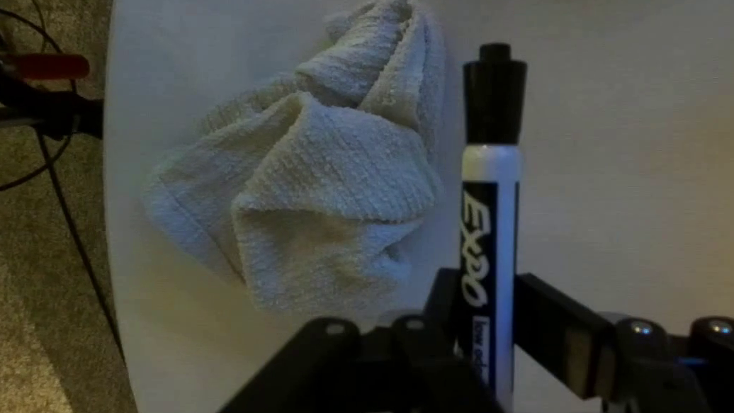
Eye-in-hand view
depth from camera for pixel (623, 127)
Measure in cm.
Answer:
26.1 cm.
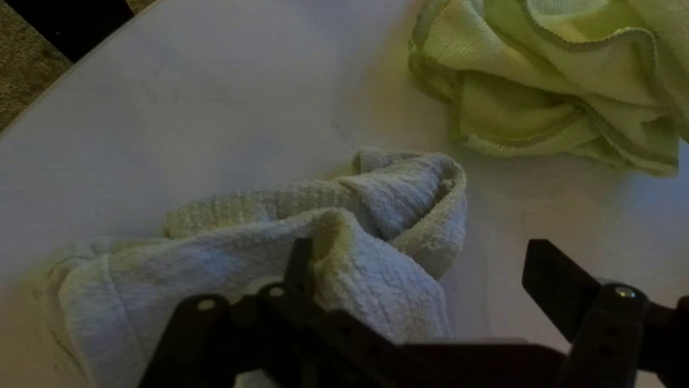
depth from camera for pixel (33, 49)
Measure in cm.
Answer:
88.9 cm.
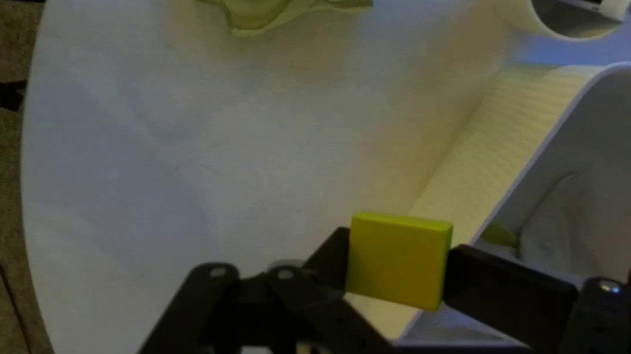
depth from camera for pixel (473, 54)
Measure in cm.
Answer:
40.0 cm.
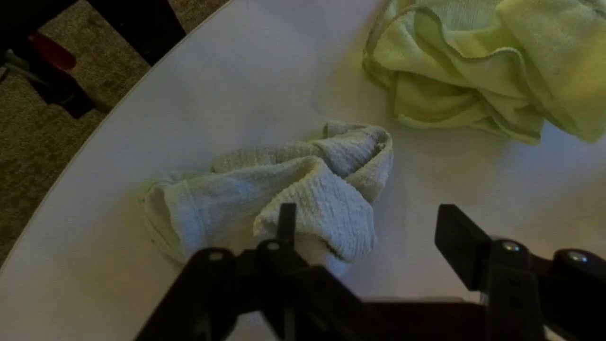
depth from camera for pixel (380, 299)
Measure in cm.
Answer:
30.1 cm.
